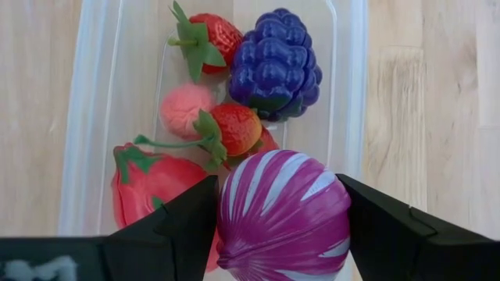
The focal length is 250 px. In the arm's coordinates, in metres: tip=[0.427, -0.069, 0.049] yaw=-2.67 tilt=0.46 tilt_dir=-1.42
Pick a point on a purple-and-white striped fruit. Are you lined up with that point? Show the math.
Purple-and-white striped fruit: at (283, 211)
Spot straight below the gripper: (275, 185)
Offset right in the picture ≈ -0.006 m, ignoring height (the point only appears right of the landing spot because of the viewpoint)
Offset up in the picture ≈ -0.005 m
Picture right, in the arm's axes = (cos(yaw), sin(yaw)) = (cos(-2.67), sin(-2.67)) = (-0.891, -0.454)
Picture up, in the arm's axes = (-sin(yaw), cos(yaw)) = (0.454, -0.891)
Move = offset right * picture right + offset up * picture up = -0.006 * (-0.891, -0.454) + (-0.005) * (0.454, -0.891) = (0.003, 0.007) m
New position = tip + move = (0.427, -0.069) + (0.003, 0.007) = (0.430, -0.062) m
Distance to move = sqrt(0.003^2 + 0.007^2) = 0.008 m
Lined up (within 0.02 m)? 0.008 < 0.02, so yes
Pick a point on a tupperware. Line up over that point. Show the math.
Tupperware: at (92, 117)
Spot straight below the gripper: (275, 185)
Offset right in the picture ≈ -0.096 m
Offset up in the picture ≈ 0.036 m
Picture right, in the arm's axes = (cos(yaw), sin(yaw)) = (cos(-2.67), sin(-2.67)) = (-0.891, -0.454)
Picture up, in the arm's axes = (-sin(yaw), cos(yaw)) = (0.454, -0.891)
Move = offset right * picture right + offset up * picture up = -0.096 * (-0.891, -0.454) + 0.036 * (0.454, -0.891) = (0.102, 0.012) m
New position = tip + move = (0.427, -0.069) + (0.102, 0.012) = (0.529, -0.057) m
Distance to move = sqrt(0.102^2 + 0.012^2) = 0.103 m
Lined up to begin with (within 0.02 m)? 0.103 >= 0.02, so no
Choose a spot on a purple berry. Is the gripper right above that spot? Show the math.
Purple berry: at (273, 66)
Spot straight below the gripper: (275, 185)
Offset right in the picture ≈ 0.000 m
Offset up in the picture ≈ 0.054 m
Picture right, in the arm's axes = (cos(yaw), sin(yaw)) = (cos(-2.67), sin(-2.67)) = (-0.891, -0.454)
Picture up, in the arm's axes = (-sin(yaw), cos(yaw)) = (0.454, -0.891)
Move = offset right * picture right + offset up * picture up = 0.000 * (-0.891, -0.454) + 0.054 * (0.454, -0.891) = (0.025, -0.048) m
New position = tip + move = (0.427, -0.069) + (0.025, -0.048) = (0.452, -0.117) m
Distance to move = sqrt(0.025^2 + (-0.048)^2) = 0.054 m
Lined up (within 0.02 m)? 0.054 >= 0.02, so no
